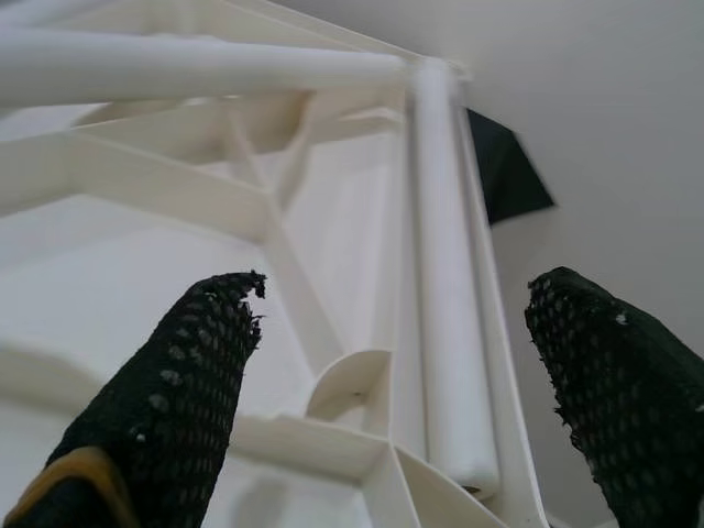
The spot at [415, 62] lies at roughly 49.8 cm from the camera.
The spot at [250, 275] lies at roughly 10.2 cm from the camera.
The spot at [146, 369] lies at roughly 6.3 cm from the camera.
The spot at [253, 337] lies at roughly 10.0 cm from the camera.
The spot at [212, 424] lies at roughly 7.1 cm from the camera.
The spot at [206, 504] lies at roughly 7.1 cm from the camera.
